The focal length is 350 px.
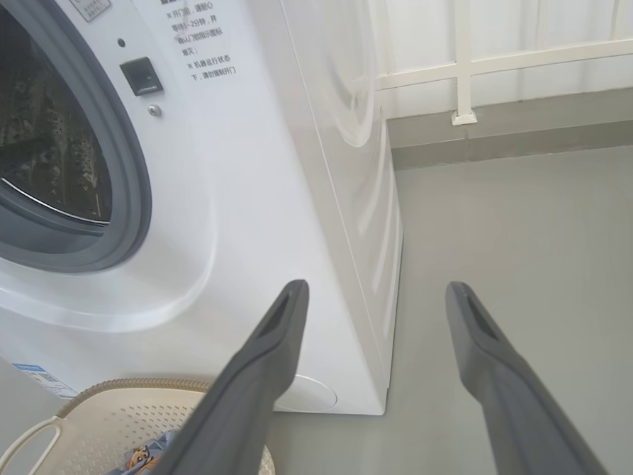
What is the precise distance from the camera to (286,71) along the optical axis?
0.713 ft

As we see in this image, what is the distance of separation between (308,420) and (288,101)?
1.393 feet

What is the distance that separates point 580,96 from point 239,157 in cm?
106.3

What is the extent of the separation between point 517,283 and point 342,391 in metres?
0.353

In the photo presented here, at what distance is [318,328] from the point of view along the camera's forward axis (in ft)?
1.108

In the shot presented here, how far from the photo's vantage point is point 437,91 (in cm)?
92.5

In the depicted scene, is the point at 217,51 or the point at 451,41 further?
the point at 451,41

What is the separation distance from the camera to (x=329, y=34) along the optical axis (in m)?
0.303

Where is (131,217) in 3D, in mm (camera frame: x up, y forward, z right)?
(17, 322, -159)

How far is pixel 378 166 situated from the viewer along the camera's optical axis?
0.494 metres

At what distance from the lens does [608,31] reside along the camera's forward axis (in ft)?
2.383

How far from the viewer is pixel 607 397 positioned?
0.371 metres

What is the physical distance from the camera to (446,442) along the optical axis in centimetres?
39.9

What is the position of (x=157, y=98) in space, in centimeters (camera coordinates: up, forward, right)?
(9.3, 24.4, -10.5)

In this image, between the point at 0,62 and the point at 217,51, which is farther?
the point at 0,62

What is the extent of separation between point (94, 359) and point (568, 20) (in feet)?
3.789

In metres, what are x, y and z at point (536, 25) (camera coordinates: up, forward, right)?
(0.518, 0.762, 0.533)

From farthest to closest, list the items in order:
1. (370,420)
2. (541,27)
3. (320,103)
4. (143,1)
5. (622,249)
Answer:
(541,27), (622,249), (370,420), (320,103), (143,1)

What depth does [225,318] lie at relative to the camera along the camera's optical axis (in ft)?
1.186

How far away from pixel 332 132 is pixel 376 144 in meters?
0.222

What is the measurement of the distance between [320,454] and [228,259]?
0.984 feet

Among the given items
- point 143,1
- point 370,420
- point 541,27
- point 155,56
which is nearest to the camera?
point 143,1

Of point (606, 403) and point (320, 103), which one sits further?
point (606, 403)
